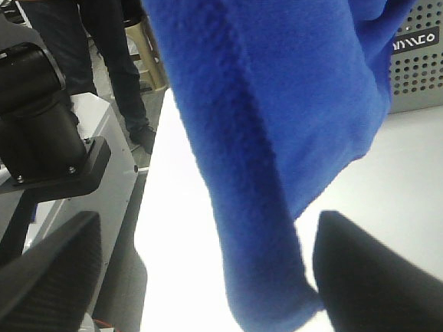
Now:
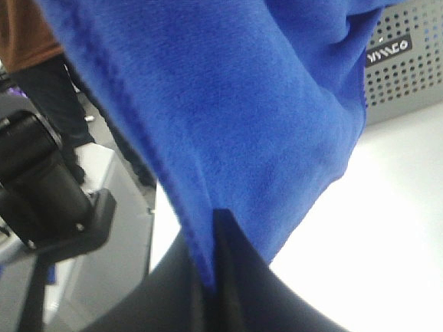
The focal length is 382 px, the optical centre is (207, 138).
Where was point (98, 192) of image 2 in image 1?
[94, 139]
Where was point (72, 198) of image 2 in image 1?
[68, 140]
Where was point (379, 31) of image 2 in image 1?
[409, 18]
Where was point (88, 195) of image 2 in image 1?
[84, 140]
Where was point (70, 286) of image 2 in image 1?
[47, 227]
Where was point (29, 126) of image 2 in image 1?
[35, 60]
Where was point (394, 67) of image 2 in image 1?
[416, 59]
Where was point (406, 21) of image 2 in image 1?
[438, 13]
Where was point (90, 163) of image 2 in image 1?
[84, 112]
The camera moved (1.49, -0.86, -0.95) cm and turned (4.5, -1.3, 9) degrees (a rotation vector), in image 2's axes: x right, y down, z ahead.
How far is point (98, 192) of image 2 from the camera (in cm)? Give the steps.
Same point in image 1: (94, 139)
Lens distortion: small
Without the rotation = (94, 139) rotated by (-4.5, 1.3, -9) degrees = (107, 186)
Disparity in x = 107 − 98 = 9 px, too small to triangulate
Depth by eye ≈ 51.6 cm
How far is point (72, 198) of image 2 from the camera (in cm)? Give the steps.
Same point in image 1: (68, 140)
Lens distortion: small
Without the rotation = (68, 140) rotated by (-4.5, 1.3, -9) degrees = (81, 191)
Disparity in x = 81 − 72 = 9 px, too small to triangulate
Depth by eye ≈ 45.5 cm
